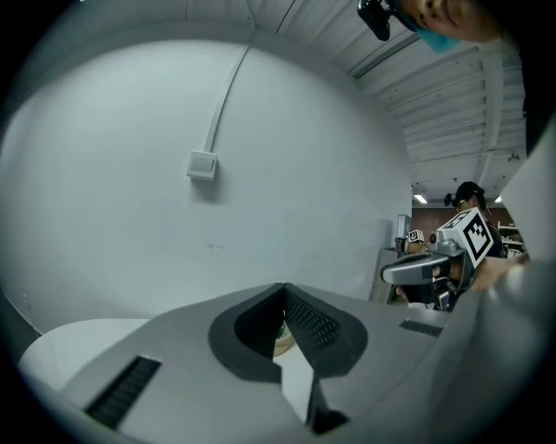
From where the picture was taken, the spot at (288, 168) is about 0.520 m away.
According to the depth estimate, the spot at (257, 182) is 0.475 m from the camera.
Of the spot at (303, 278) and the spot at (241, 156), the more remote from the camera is the spot at (303, 278).
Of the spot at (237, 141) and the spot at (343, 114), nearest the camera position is the spot at (237, 141).
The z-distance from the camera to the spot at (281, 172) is 0.508 m.
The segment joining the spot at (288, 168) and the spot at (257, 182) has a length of 0.149 m.
